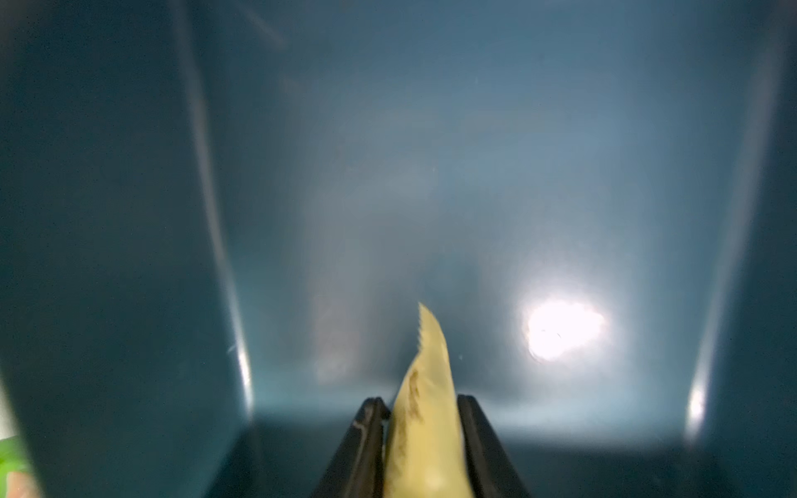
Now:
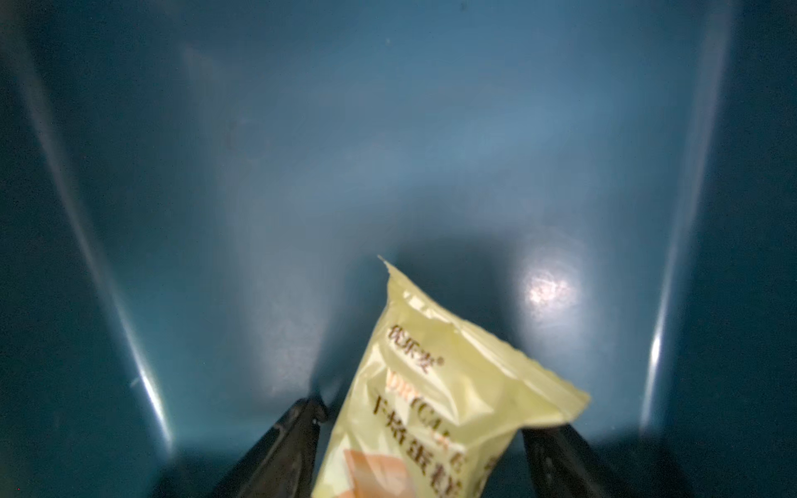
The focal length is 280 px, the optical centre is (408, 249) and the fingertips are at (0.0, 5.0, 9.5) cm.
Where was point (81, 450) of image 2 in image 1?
[198, 394]
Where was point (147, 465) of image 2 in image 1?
[232, 420]
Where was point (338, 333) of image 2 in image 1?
[386, 327]
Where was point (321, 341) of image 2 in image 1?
[369, 334]
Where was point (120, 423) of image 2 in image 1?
[221, 380]
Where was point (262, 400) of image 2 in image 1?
[318, 378]
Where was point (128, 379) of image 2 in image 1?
[228, 345]
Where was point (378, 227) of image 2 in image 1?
[429, 237]
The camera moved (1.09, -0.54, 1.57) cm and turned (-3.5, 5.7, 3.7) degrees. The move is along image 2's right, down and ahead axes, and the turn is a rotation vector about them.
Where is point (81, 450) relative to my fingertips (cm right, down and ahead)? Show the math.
Match in image 1: (198, 394)
Lens distortion: small
With the camera's turn undone = (198, 394) rotated by (3.5, -5.7, -3.7) degrees = (169, 398)
Shift in x = 169 - 81 = 88 px
Pixels from centre = 169 - 408 = -239 px
Depth = (focal length * move right - pixels from centre * move ahead) / shift = (280 * 1.09 - (-239) * 1.57) / 88 = (305.2 - (-375.23)) / 88 = 680.43 / 88 = 7.7 cm
Right of the camera ~ -9.1 cm
Down from the camera ~ 5.2 cm
Offset = (right, down, depth) - fingertips = (-9.1, 5.2, 7.7) - (0.0, 5.0, 9.5) = (-9.1, 0.2, -1.8) cm
If I closed now, would that point be between the fingertips? no
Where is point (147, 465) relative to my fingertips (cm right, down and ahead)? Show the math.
Match in image 1: (232, 420)
Lens distortion: small
With the camera's turn undone = (232, 420) rotated by (3.5, -5.7, -3.7) degrees = (210, 420)
Shift in x = 210 - 147 = 63 px
Pixels from centre = 210 - 408 = -198 px
Depth = (focal length * move right - pixels from centre * move ahead) / shift = (280 * 1.09 - (-198) * 1.57) / 63 = (305.2 - (-310.86)) / 63 = 616.06 / 63 = 9.8 cm
Right of the camera ~ -9.2 cm
Down from the camera ~ 7.1 cm
Offset = (right, down, depth) - fingertips = (-9.2, 7.1, 9.8) - (0.0, 5.0, 9.5) = (-9.2, 2.1, 0.3) cm
If I closed now, would that point be between the fingertips? no
